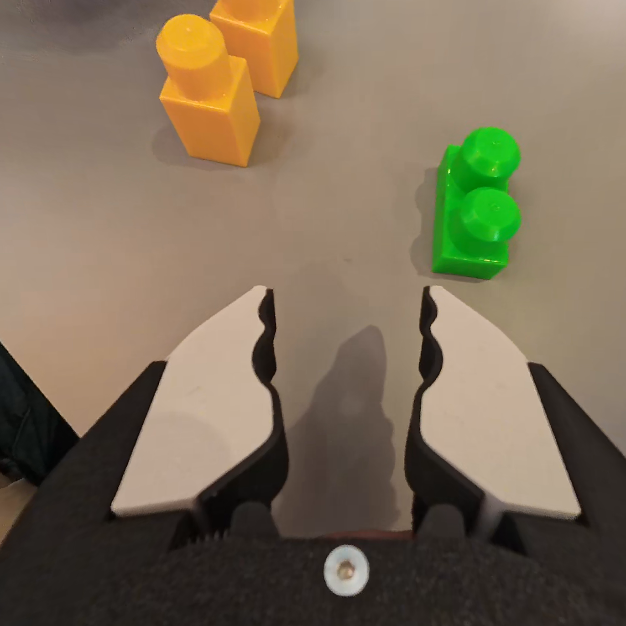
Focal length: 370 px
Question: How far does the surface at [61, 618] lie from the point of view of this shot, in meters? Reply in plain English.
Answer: Its depth is about 0.051 m.

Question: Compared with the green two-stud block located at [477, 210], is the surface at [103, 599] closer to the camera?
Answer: Yes.

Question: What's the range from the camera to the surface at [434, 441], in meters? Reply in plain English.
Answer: Maybe 0.069 m.

